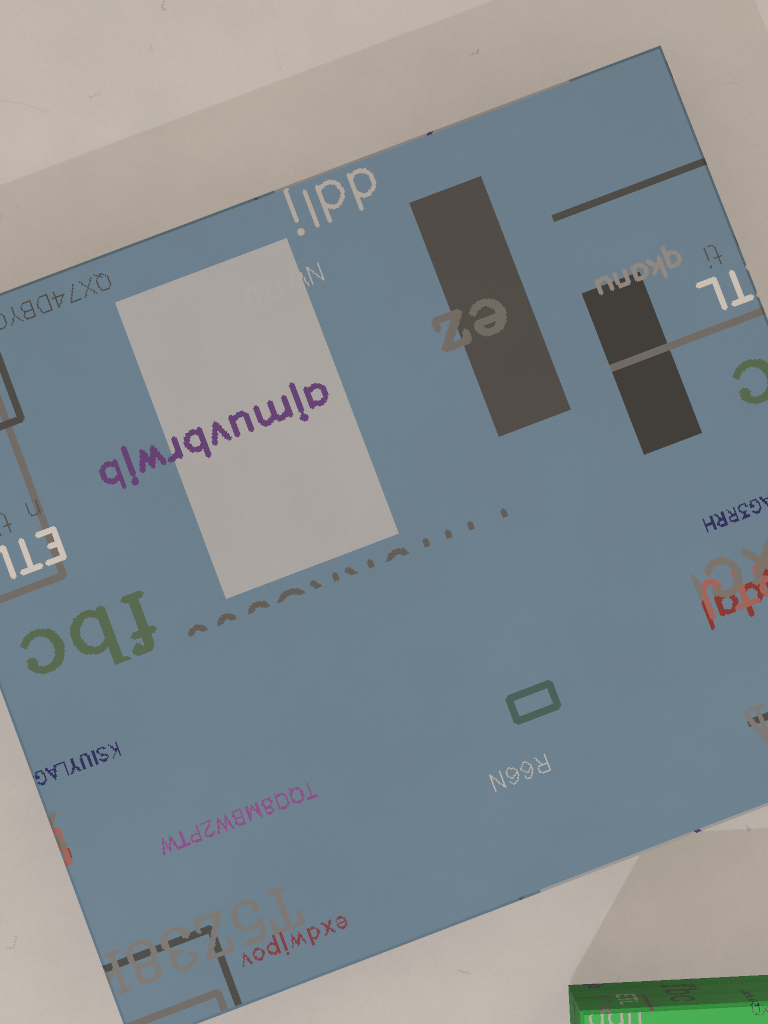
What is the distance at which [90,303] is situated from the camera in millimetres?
407

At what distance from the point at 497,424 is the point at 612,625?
53mm

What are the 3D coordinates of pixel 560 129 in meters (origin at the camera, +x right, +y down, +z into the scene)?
(0.041, -0.088, 0.409)

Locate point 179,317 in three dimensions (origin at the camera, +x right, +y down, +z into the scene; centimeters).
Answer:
(-4.7, -4.5, 40.7)

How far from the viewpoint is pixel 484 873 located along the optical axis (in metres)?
0.401

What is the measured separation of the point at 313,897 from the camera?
40.1 cm

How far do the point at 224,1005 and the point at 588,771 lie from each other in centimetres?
9.8

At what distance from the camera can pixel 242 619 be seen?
40.4 cm

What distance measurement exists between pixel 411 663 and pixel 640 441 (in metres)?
0.073

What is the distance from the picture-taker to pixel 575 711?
0.403 m

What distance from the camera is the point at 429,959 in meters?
0.426

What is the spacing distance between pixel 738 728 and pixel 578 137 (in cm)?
14.0

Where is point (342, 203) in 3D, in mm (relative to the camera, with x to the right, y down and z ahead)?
(-10, -71, 408)

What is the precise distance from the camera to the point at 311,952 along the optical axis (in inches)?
15.77

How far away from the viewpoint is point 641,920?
0.426m

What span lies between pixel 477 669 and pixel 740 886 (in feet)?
0.286

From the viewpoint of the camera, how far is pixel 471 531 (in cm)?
40.5

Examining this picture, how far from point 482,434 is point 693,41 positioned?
11.5cm
